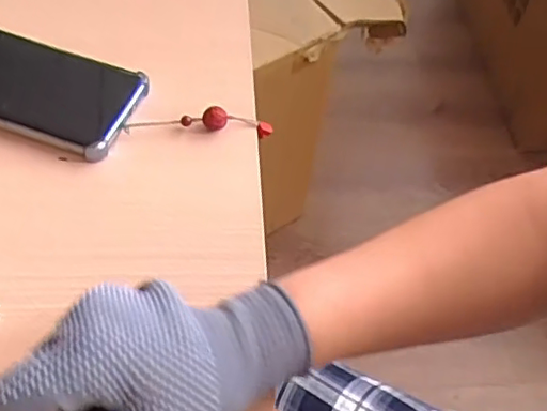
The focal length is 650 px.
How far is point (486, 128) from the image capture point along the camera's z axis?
4.812 feet

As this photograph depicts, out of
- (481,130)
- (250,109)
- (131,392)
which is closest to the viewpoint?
(131,392)

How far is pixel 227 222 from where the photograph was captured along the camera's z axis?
15.70 inches

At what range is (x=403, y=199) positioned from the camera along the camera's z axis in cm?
149.7

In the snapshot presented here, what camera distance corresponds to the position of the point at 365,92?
1.421 m

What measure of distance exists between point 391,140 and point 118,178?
1127mm

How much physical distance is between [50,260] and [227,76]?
0.195m

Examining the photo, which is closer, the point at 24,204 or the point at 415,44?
the point at 24,204

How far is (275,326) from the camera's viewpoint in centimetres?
30.7

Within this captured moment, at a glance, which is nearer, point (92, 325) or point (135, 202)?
point (92, 325)

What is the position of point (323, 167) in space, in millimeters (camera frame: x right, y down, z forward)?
(106, -82, 1403)

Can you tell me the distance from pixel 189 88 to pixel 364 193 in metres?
1.028

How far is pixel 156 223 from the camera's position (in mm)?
395

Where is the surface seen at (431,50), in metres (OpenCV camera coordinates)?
(0.388, -0.381, 1.601)

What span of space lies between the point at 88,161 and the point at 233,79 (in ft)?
0.432

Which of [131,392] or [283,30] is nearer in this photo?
[131,392]

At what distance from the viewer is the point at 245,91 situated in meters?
0.475

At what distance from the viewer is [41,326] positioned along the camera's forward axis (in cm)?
35.0

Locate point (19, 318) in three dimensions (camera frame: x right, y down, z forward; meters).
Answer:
(-0.138, 0.061, 0.351)

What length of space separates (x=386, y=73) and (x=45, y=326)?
121.4 centimetres

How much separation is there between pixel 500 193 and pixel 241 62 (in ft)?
0.733

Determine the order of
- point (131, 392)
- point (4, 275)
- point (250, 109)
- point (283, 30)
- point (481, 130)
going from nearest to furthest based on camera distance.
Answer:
1. point (131, 392)
2. point (4, 275)
3. point (250, 109)
4. point (283, 30)
5. point (481, 130)

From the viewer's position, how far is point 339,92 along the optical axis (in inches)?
55.13
